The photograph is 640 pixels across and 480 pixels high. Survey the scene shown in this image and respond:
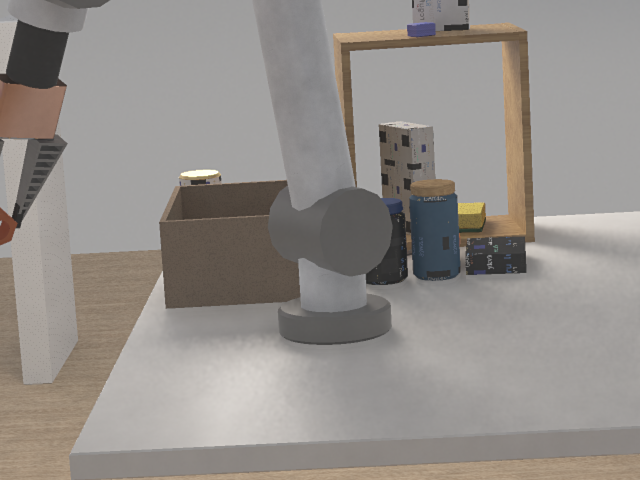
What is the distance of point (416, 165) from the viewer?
2860mm

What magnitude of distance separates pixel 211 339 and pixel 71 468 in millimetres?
469

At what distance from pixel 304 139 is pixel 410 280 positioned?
43.3 cm

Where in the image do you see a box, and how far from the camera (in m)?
(495,255), 2.637 m

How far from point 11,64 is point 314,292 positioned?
1.705 ft

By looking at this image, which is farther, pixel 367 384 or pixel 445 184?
pixel 445 184

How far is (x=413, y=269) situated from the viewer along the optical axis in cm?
264.1

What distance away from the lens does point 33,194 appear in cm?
209.3

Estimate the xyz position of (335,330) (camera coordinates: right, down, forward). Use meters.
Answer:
(0.019, 0.111, 2.292)

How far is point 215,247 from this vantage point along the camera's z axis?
2531mm

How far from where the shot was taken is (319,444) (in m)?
1.909

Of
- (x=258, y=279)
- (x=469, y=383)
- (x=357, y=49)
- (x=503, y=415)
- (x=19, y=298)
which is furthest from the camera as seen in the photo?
(x=19, y=298)

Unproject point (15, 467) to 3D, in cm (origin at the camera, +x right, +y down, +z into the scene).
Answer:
(-77.3, 57.8, 475.3)

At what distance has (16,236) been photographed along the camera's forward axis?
5.452 metres

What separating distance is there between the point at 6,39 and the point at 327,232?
10.677ft

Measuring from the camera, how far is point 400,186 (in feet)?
9.503

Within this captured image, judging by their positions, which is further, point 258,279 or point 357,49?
point 357,49

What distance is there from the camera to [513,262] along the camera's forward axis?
2637 millimetres
